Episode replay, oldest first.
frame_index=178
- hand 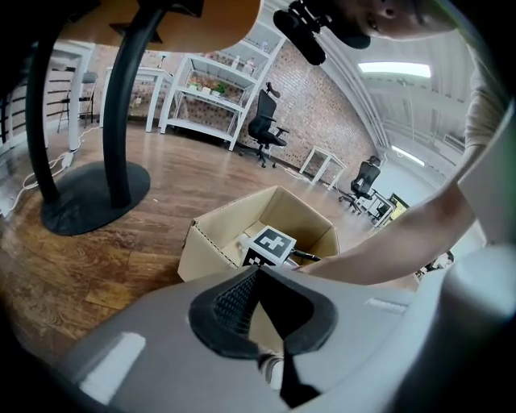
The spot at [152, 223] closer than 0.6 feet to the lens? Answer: No
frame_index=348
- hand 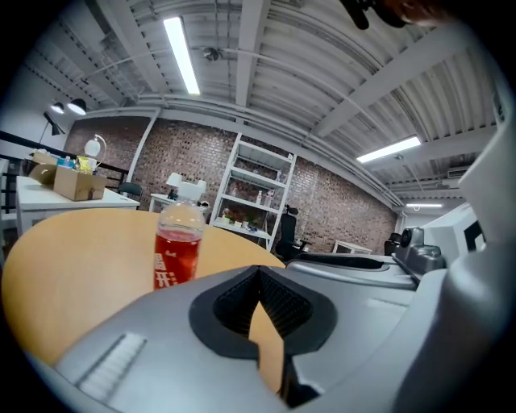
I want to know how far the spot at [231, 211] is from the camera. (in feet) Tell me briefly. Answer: Maybe 7.6 feet.
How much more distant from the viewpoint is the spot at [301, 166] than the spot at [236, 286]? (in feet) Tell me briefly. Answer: Around 8.1 feet, I think.
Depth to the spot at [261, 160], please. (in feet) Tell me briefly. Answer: That's 7.2 feet.
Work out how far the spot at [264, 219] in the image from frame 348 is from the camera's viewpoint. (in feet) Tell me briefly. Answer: Estimated at 8.0 feet.
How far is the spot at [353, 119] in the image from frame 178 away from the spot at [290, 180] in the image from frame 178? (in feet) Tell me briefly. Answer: Somewhere around 10.0 feet.
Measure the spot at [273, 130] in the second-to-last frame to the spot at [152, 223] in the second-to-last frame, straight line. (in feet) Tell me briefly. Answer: About 8.2 feet.
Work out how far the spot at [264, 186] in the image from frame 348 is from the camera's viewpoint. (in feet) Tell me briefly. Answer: Approximately 7.7 feet.
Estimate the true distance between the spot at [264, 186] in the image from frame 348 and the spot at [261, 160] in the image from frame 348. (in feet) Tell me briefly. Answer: approx 1.6 feet
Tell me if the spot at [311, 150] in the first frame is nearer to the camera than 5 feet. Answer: No
